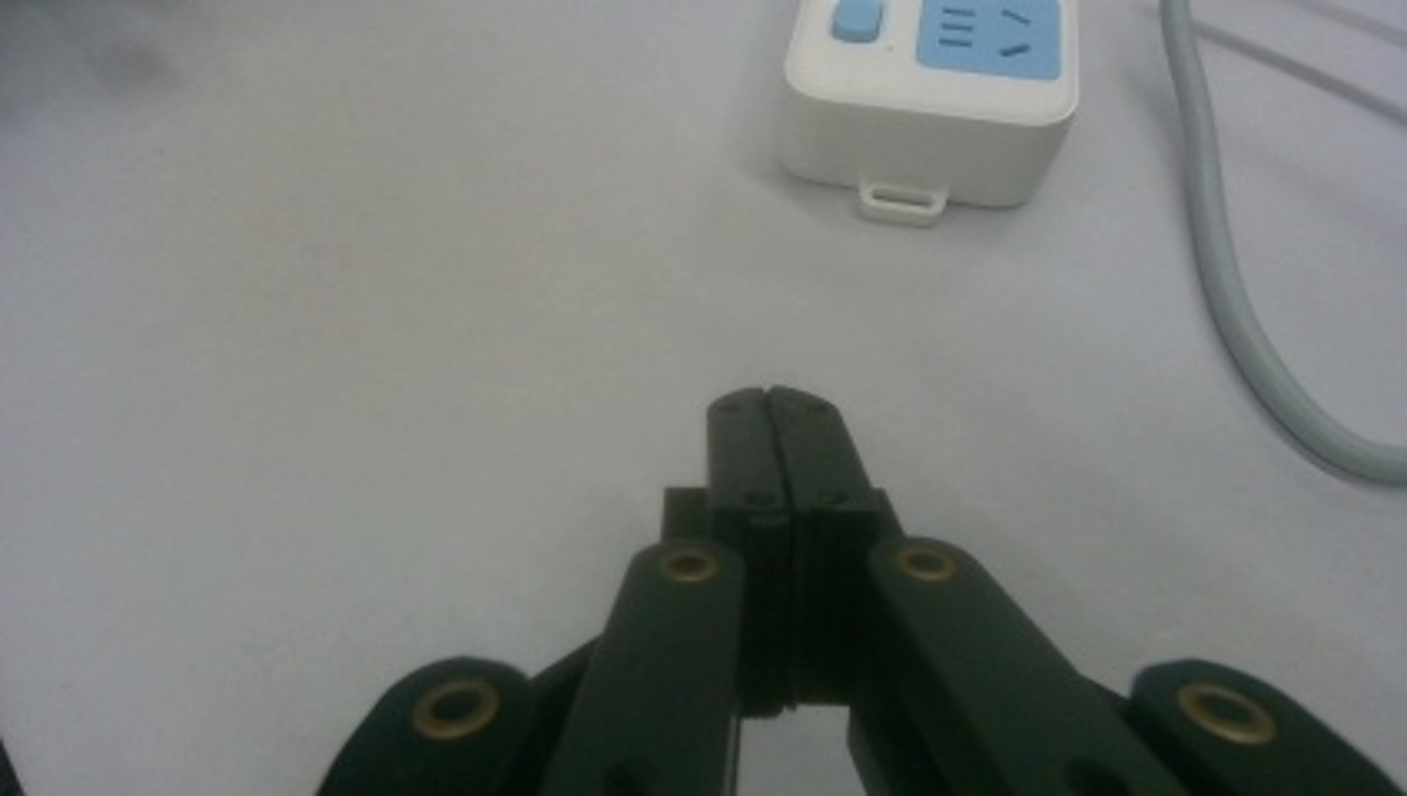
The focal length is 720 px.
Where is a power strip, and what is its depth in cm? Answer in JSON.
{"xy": [930, 81], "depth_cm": 17.0}
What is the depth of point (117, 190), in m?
0.201
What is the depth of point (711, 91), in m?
0.214
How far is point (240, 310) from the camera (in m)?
0.178
